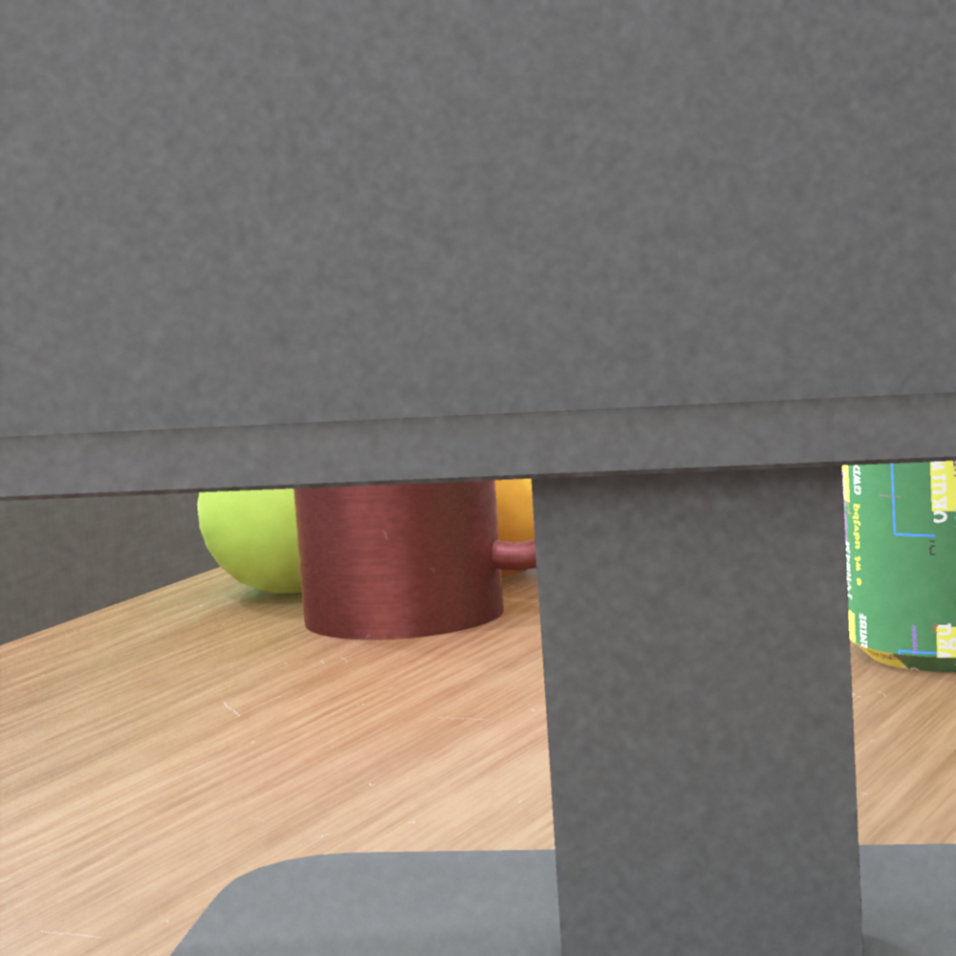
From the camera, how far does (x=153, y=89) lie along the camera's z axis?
391 mm

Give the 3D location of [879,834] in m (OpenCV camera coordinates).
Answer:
(0.093, 0.082, 0.521)

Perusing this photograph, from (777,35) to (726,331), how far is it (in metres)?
0.050

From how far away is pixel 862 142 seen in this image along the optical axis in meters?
0.374

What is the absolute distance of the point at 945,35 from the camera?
36.9cm

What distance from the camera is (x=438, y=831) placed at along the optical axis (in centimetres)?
54.5

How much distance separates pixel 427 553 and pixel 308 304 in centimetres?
36.1

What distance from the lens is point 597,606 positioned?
0.404 meters

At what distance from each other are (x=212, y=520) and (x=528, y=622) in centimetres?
13.1

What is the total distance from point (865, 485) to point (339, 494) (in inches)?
7.19

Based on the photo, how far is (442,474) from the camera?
1.296 feet

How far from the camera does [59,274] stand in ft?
1.310

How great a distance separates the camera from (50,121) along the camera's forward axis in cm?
39.5

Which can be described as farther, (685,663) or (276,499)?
(276,499)

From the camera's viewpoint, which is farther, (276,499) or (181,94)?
(276,499)

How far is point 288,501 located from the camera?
0.806 metres

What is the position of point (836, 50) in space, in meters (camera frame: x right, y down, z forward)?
(0.059, -0.071, 0.372)

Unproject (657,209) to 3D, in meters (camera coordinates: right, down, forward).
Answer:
(0.030, -0.045, 0.381)

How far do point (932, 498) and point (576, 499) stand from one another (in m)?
0.271

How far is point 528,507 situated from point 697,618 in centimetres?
41.6
